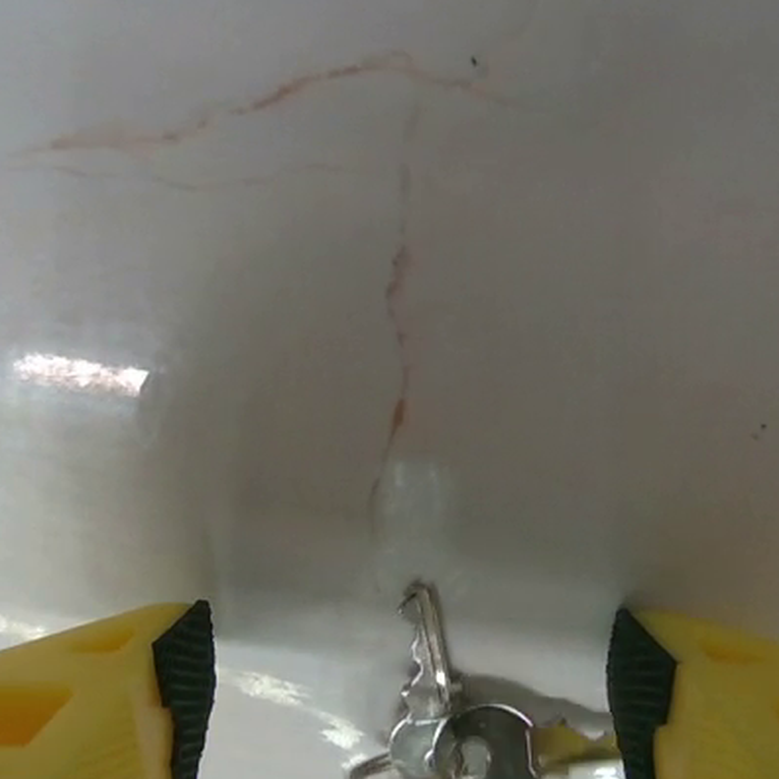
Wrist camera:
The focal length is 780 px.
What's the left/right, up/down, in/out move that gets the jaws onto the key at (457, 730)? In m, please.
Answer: right 0.006m, then down 0.014m, then back 0.001m
